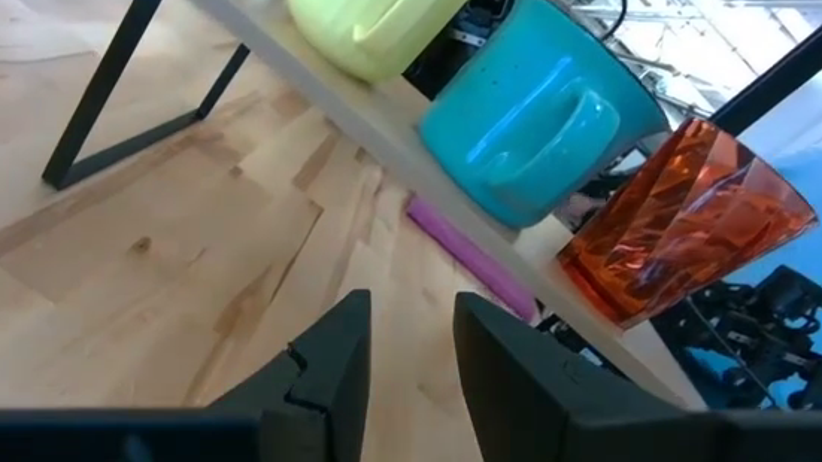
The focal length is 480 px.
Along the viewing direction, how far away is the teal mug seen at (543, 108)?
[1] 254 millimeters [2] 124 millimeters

[1]

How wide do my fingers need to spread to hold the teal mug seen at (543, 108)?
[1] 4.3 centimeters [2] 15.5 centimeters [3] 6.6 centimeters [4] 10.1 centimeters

[4]

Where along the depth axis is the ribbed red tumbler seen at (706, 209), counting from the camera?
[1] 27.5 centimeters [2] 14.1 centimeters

[1]

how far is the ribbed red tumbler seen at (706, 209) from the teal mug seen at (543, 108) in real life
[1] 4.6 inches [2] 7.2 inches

[1]

